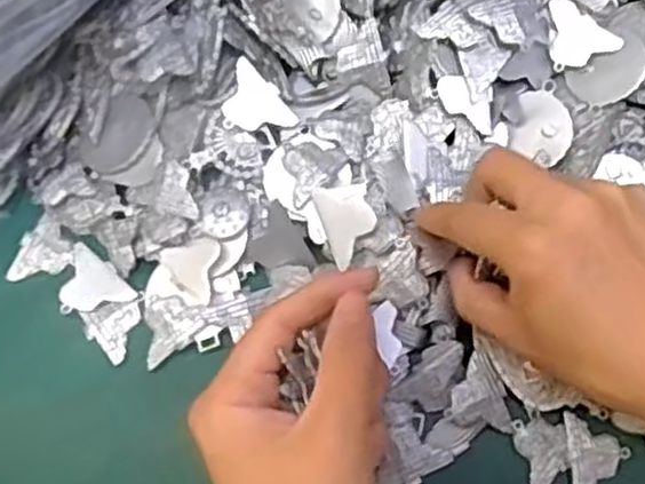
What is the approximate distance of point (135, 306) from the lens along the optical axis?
38.5 cm

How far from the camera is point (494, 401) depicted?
0.35 meters

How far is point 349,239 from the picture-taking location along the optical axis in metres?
0.36

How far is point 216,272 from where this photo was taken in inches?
14.84

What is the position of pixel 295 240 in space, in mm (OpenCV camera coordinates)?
(-11, -1, 377)

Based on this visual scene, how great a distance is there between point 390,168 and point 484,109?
4.9 cm

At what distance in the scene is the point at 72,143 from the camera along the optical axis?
1.300 feet

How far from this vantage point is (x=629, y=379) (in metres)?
0.29

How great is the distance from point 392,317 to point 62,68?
0.19 metres

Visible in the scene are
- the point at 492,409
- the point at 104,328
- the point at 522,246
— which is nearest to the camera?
the point at 522,246

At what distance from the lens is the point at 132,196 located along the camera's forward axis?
15.17 inches

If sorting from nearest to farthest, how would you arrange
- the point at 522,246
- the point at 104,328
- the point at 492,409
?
1. the point at 522,246
2. the point at 492,409
3. the point at 104,328

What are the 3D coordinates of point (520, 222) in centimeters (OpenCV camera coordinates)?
(6.8, -0.7, 28.9)

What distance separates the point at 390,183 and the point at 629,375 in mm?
129

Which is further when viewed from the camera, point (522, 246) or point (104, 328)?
point (104, 328)

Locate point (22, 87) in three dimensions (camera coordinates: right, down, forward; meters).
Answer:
(-0.131, -0.069, 0.396)

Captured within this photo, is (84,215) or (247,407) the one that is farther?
(84,215)

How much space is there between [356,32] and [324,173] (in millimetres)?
65

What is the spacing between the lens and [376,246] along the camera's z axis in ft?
1.18

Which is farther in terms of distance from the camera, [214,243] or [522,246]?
[214,243]

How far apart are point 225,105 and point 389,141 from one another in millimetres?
72

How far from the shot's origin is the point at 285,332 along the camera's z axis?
31.3cm

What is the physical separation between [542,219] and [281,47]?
0.501 ft
